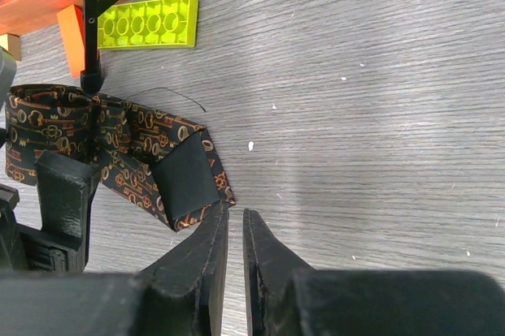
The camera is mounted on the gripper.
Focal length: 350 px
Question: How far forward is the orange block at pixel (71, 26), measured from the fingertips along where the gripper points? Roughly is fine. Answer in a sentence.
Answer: The remaining forward travel before the fingers are even with the orange block at pixel (71, 26) is 20 cm.

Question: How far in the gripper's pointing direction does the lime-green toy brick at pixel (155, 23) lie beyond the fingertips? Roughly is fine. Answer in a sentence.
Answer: The gripper's remaining advance to be level with the lime-green toy brick at pixel (155, 23) is 17 cm.

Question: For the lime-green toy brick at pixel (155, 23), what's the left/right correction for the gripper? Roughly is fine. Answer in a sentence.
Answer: To be in line with the lime-green toy brick at pixel (155, 23), the fingertips should slide 6 cm left.

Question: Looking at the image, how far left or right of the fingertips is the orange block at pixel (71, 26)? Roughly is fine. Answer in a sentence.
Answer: Seen from the wrist camera, the orange block at pixel (71, 26) is offset from the fingertips by 14 cm left.

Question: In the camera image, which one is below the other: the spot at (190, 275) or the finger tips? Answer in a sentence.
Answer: The spot at (190, 275) appears below the finger tips in the camera image.

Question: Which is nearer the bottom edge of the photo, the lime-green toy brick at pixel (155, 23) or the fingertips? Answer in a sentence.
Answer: The fingertips are closer to the bottom edge than the lime-green toy brick at pixel (155, 23).

